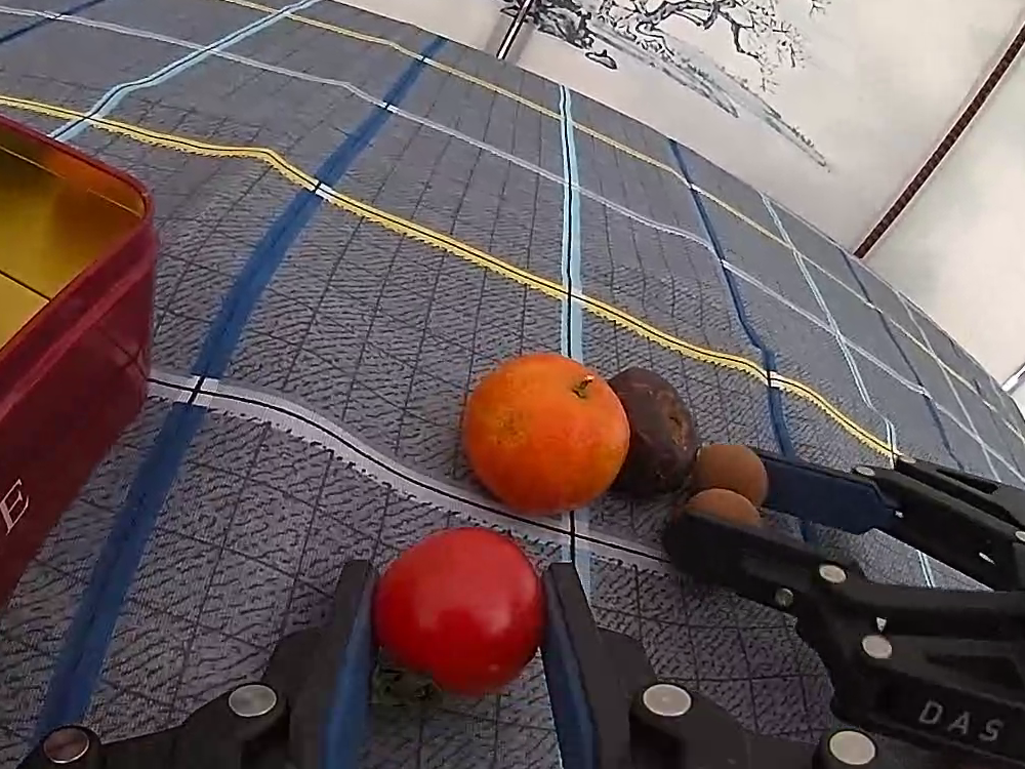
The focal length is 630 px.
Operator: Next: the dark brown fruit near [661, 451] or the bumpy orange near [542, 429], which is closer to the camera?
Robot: The bumpy orange.
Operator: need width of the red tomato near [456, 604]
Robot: 29 mm.
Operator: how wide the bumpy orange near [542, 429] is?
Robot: 40 mm.
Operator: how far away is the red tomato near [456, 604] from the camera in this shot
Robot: 101 mm.
